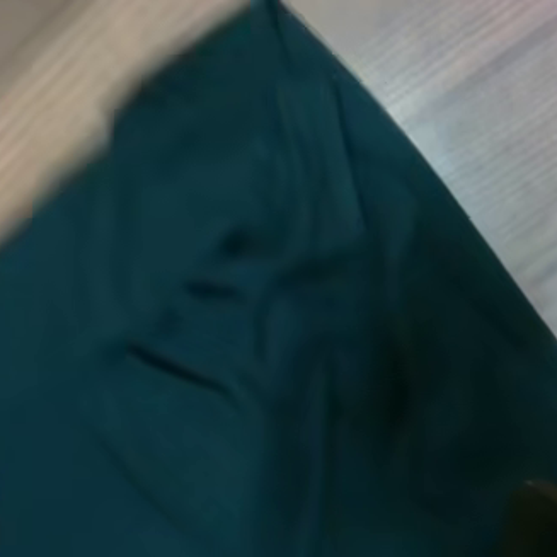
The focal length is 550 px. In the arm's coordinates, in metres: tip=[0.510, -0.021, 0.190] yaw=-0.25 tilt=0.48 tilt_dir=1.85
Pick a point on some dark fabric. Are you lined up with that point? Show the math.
Dark fabric: at (247, 384)
Spot straight below the gripper: (342, 365)
Gap right in the picture ≈ -0.050 m
Gap up in the picture ≈ -0.012 m
Picture right, in the arm's axes = (cos(yaw), sin(yaw)) = (cos(-0.25), sin(-0.25)) = (0.969, -0.247)
Picture up, in the arm's axes = (-sin(yaw), cos(yaw)) = (0.247, 0.969)
Move = gap right · picture right + gap up · picture up = -0.050 · (0.969, -0.247) + (-0.012) · (0.247, 0.969) = (-0.051, 0.001) m
Goal = tip + move = (0.510, -0.021) + (-0.051, 0.001) = (0.459, -0.020) m
Length of the move = √((-0.051)² + 0.001²) = 0.051 m
Lined up (within 0.02 m)? 0.051 ≥ 0.02, so no
